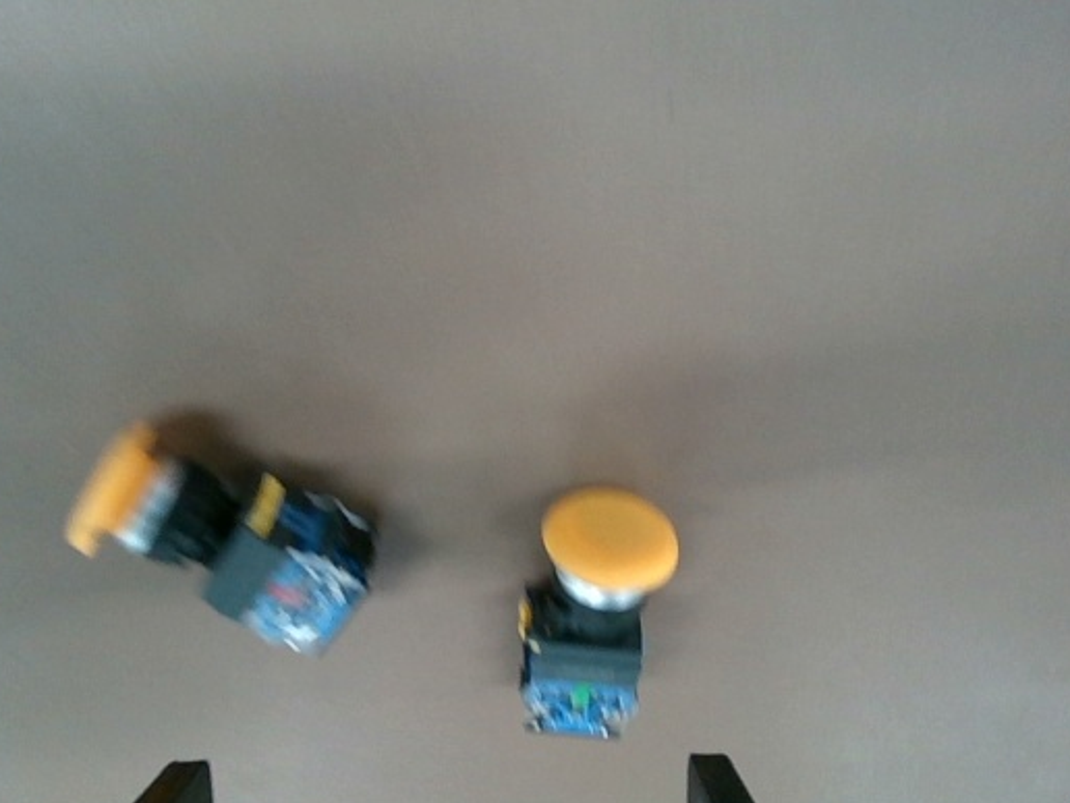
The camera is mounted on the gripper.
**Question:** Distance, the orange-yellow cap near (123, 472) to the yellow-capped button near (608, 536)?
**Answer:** Close to 13.3cm.

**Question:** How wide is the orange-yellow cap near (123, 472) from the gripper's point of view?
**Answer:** Around 1.5cm, I'd say.

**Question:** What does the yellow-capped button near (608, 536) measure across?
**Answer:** Probably around 3.8cm.

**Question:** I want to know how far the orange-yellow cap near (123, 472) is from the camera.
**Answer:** Approximately 21.3cm.

